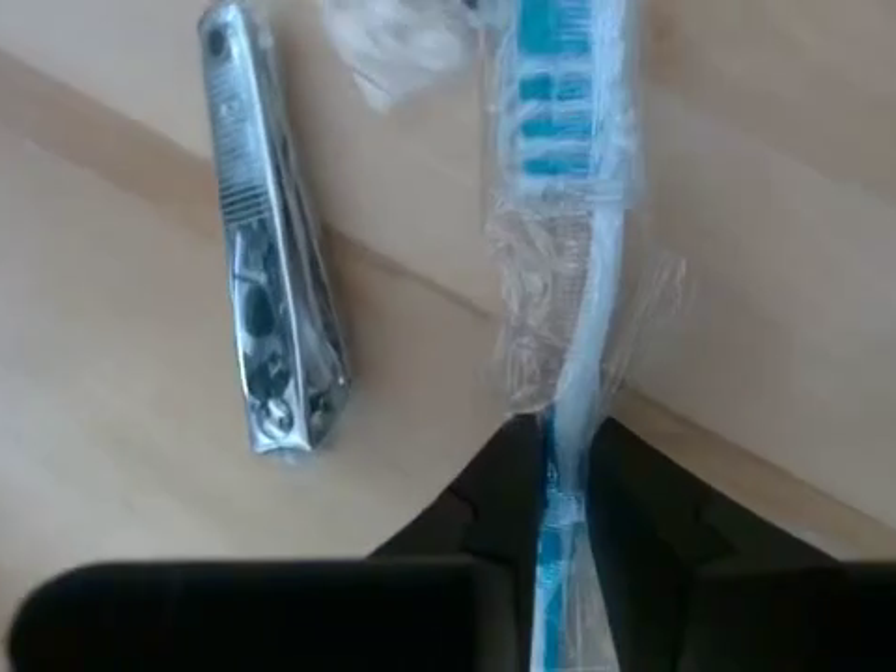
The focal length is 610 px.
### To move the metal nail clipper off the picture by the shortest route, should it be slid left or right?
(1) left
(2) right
(1) left

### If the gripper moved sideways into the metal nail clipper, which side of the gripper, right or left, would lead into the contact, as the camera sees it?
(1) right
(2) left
(2) left

